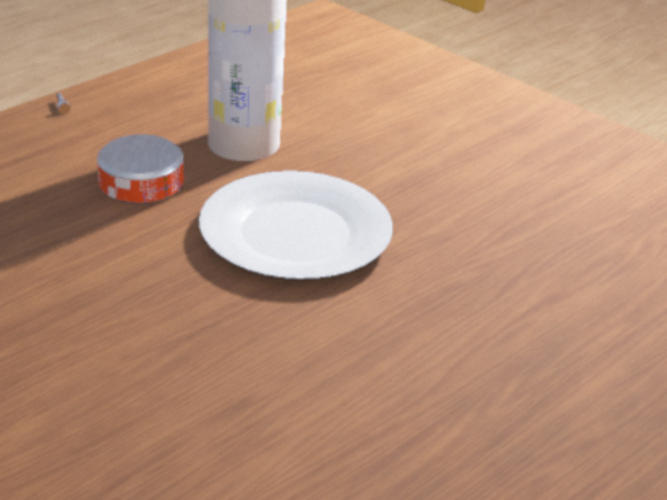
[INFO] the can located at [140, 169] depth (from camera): 1061 mm
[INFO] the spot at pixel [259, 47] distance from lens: 1086 mm
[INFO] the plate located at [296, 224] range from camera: 1056 mm
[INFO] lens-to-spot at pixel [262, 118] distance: 1133 mm
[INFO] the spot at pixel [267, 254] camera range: 1012 mm
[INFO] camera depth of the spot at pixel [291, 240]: 1034 mm
